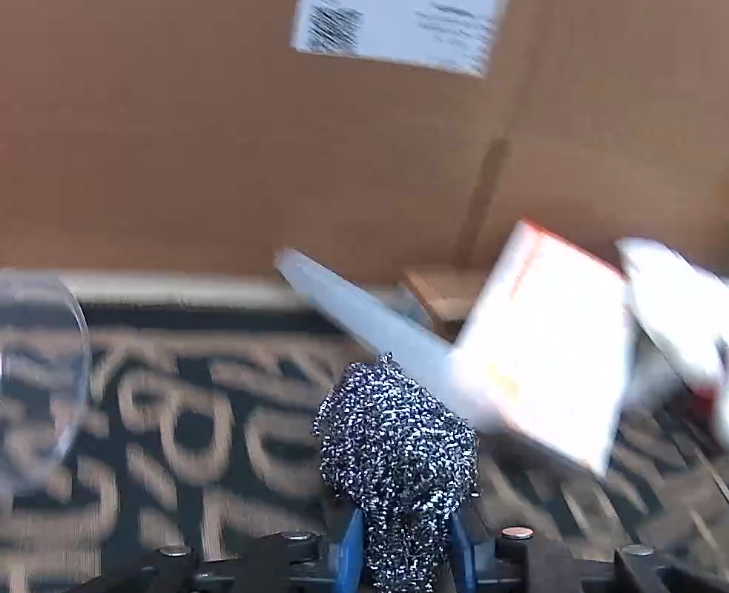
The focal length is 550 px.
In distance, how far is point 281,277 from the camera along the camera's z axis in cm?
26.9

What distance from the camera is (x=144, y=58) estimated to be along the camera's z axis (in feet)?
0.648

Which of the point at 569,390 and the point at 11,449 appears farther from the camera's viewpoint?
the point at 569,390

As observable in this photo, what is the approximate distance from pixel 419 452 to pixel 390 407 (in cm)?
1.8

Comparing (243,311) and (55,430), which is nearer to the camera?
(55,430)

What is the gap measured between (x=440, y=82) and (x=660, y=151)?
0.407 feet

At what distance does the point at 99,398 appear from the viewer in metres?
0.196

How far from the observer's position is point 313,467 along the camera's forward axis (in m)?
0.191

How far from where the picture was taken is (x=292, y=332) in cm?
25.2

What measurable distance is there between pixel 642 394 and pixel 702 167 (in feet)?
0.454

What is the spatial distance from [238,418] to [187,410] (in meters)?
0.020

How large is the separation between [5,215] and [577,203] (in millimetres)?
283

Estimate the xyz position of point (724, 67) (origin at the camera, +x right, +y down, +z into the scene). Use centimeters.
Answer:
(18.0, -12.7, 22.4)

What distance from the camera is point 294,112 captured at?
22.2cm

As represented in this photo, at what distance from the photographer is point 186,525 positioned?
161mm

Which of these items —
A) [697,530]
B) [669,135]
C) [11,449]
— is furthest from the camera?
[669,135]

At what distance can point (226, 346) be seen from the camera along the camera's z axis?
23.6 cm

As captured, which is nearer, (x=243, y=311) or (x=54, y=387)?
(x=54, y=387)

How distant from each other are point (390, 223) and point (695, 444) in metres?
0.192

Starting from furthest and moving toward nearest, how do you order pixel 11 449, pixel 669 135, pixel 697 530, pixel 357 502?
pixel 669 135 > pixel 697 530 > pixel 11 449 > pixel 357 502

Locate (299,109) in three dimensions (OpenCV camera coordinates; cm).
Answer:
(-2.8, -7.9, 22.2)

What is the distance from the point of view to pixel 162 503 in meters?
0.166

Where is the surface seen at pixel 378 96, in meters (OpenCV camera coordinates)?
(0.005, -0.085, 0.223)
